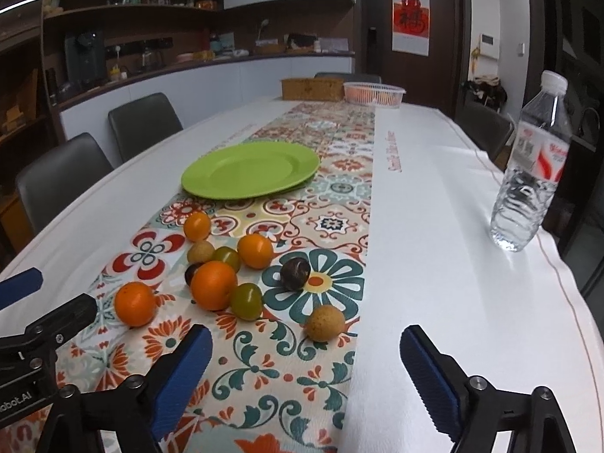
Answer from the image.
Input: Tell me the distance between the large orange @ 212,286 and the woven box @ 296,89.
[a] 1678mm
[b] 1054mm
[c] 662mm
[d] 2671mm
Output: [b] 1054mm
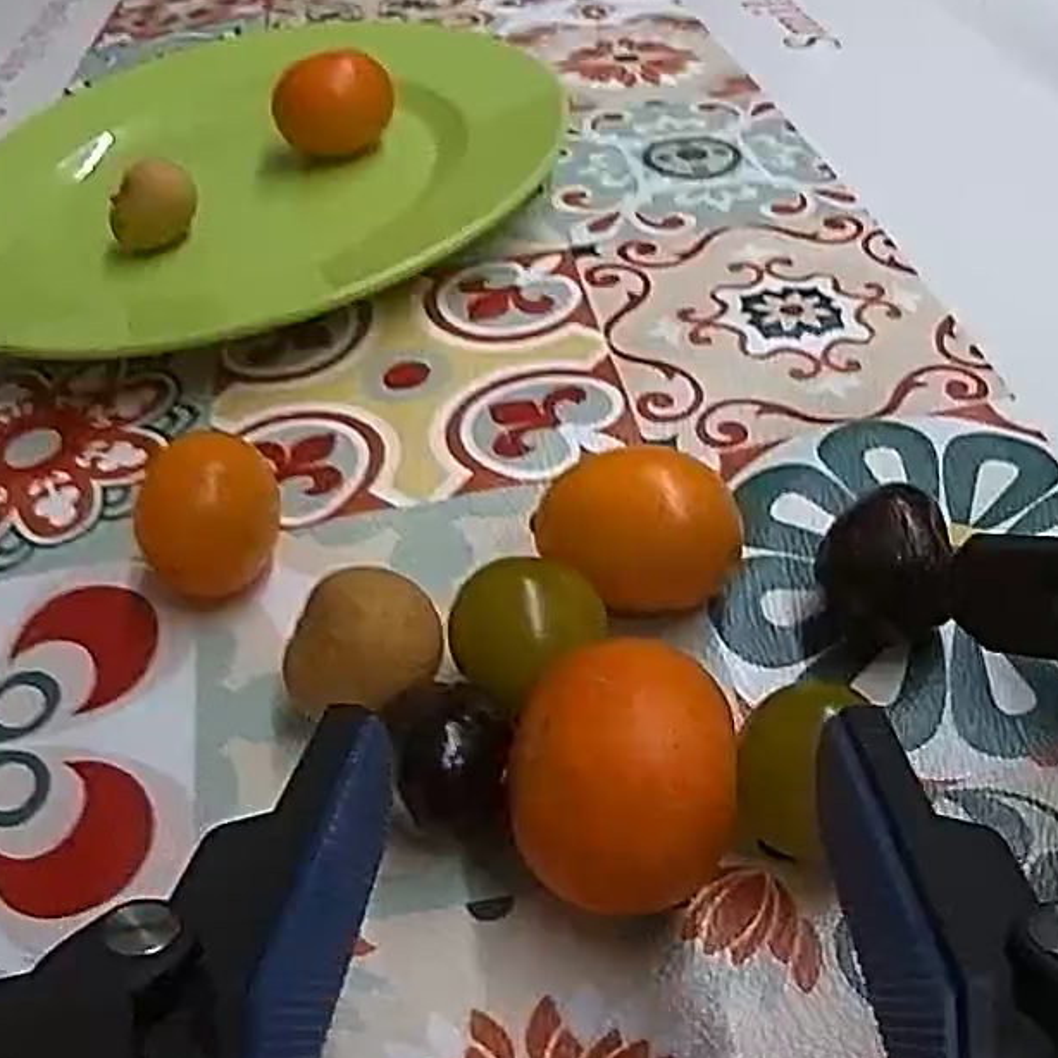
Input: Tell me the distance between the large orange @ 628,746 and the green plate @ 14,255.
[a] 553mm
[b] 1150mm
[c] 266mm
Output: [c] 266mm
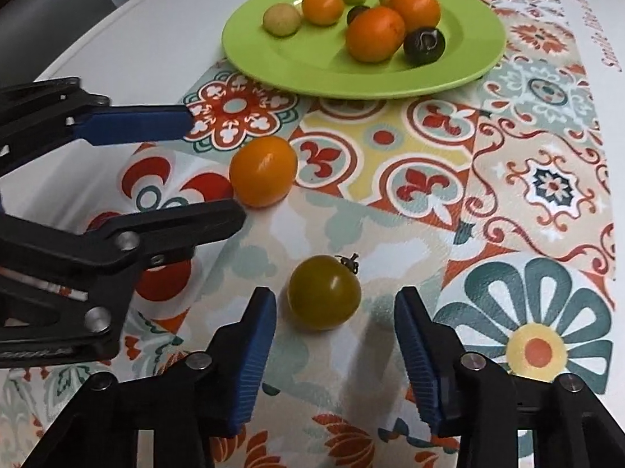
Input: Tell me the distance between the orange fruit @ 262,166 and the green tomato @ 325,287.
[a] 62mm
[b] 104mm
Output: [a] 62mm
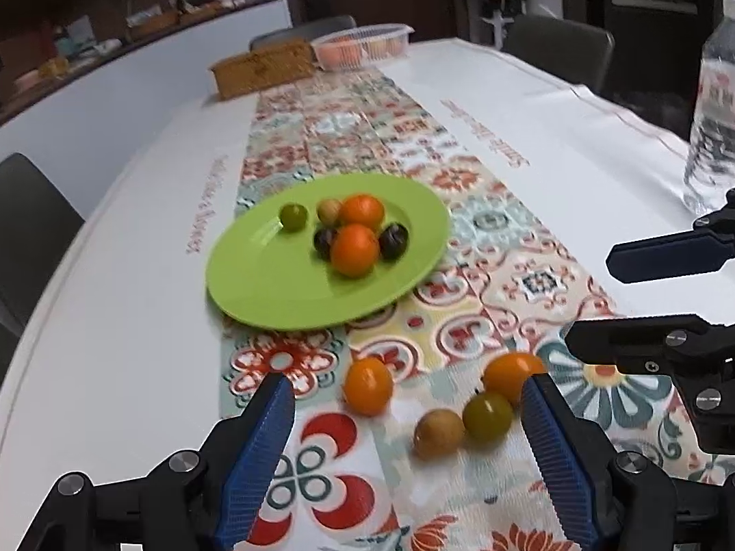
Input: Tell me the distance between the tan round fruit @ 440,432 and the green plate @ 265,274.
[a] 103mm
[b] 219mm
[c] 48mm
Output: [b] 219mm
